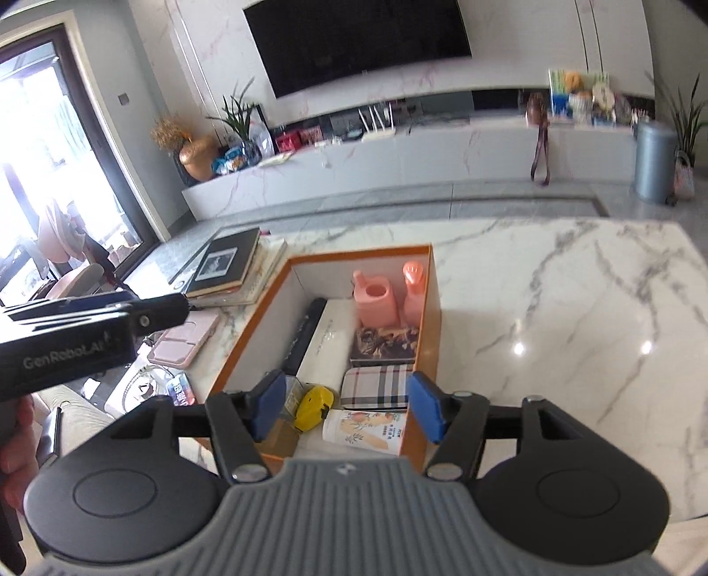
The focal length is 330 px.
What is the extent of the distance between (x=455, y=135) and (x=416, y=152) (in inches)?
9.42

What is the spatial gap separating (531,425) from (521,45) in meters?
1.991

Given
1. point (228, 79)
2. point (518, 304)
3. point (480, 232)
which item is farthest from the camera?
point (228, 79)

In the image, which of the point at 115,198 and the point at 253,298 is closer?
the point at 253,298

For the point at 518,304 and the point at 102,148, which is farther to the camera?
the point at 102,148

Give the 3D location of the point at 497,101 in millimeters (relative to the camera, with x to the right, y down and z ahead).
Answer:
(857, -1135, 1536)

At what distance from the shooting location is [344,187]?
1.943 m

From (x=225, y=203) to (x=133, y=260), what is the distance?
3.001 ft

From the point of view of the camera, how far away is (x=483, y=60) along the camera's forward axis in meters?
1.354

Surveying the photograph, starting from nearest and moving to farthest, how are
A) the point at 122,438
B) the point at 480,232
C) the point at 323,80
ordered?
the point at 122,438
the point at 480,232
the point at 323,80

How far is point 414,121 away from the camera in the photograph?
172.4cm

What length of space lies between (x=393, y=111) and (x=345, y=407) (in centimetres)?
183.8

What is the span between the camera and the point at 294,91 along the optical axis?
67.90 inches

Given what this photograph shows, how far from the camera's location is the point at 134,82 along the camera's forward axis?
1.843 metres

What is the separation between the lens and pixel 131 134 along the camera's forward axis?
196.6cm

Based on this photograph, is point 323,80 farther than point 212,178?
No

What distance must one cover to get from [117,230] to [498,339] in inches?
119.79

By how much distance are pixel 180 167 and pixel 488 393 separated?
2656 mm

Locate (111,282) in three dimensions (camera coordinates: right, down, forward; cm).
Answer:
(-136.5, -8.9, 155.0)

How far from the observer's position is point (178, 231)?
8.280ft

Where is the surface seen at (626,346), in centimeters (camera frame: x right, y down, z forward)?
(36.8, 6.5, 32.1)

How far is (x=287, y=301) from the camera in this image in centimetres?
47.7

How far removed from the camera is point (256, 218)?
211.6 centimetres
